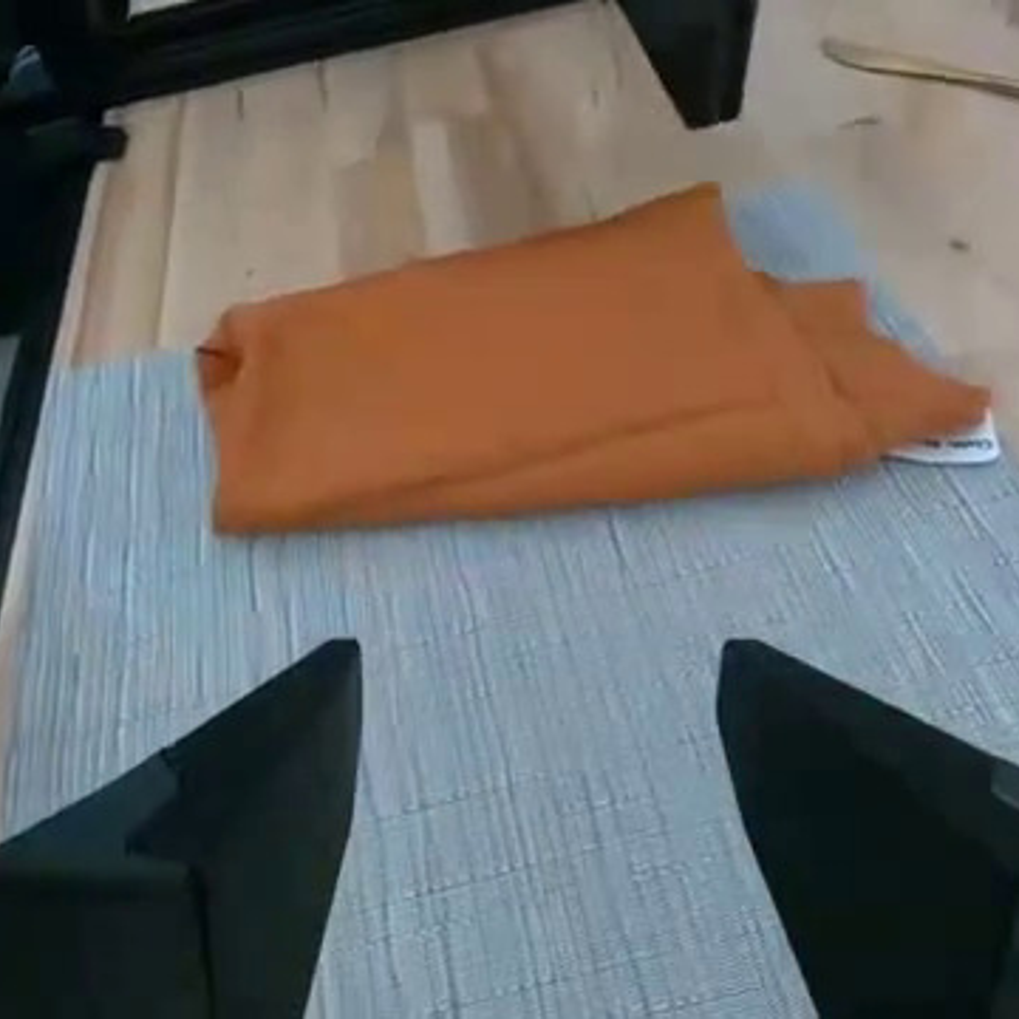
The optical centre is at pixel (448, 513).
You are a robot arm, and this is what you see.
Where would the small white card be in the camera's coordinate system (x right, y down, z forward)? Give x, y, z in cm.
(18.0, -2.3, 31.7)
